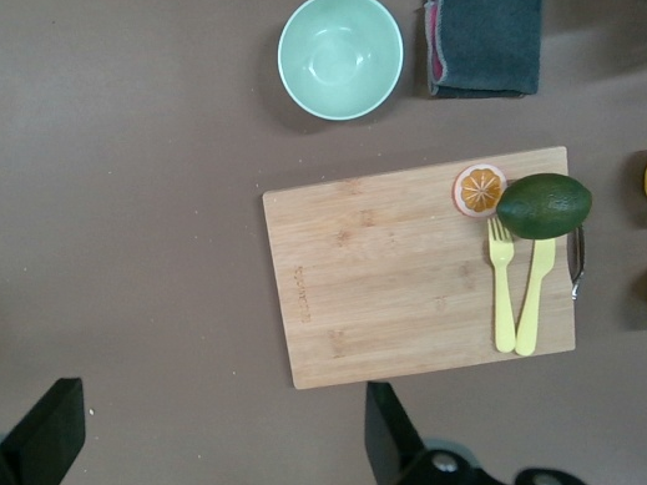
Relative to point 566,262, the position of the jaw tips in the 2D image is lower.
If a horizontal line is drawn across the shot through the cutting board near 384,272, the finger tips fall below it.
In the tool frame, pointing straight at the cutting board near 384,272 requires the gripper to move down.
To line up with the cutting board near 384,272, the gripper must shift right.
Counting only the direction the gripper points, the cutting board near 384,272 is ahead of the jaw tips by 0.373 m.
